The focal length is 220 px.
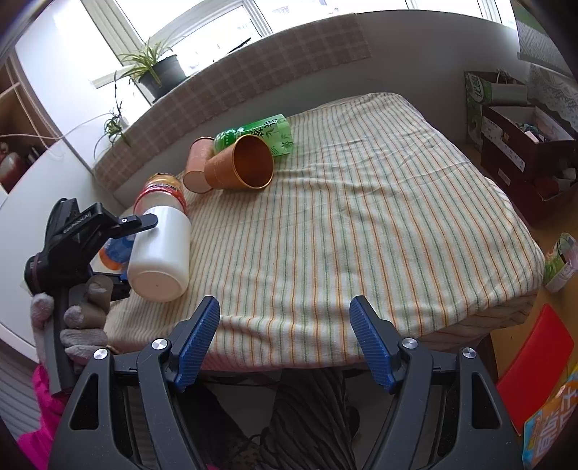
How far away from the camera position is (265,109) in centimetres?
46.7

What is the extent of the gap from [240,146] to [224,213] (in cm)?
9.2

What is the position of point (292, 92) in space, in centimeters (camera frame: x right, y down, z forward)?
(1.7, -34.5, 43.6)

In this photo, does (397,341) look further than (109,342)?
No

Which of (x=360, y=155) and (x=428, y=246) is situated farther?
(x=360, y=155)

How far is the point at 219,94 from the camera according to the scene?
43.4 centimetres

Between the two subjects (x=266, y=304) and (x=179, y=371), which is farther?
(x=266, y=304)

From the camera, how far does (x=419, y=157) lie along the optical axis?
0.20 meters

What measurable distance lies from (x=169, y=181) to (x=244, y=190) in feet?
0.41

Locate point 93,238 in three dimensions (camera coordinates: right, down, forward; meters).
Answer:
(-0.181, -0.002, 0.153)

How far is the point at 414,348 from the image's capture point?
0.217 feet

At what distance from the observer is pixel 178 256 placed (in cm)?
21.2

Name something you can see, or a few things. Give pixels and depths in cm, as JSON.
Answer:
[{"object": "green bottle", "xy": [262, 133], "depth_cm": 28.4}, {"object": "striped cloth", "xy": [379, 217], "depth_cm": 17.6}, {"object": "white cup", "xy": [163, 250], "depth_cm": 19.9}]

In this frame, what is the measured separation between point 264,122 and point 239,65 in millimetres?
256

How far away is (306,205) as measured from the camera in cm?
22.5

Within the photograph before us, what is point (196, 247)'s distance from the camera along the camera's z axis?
0.27m

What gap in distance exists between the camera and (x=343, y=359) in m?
0.13

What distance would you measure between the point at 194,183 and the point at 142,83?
19.82 inches
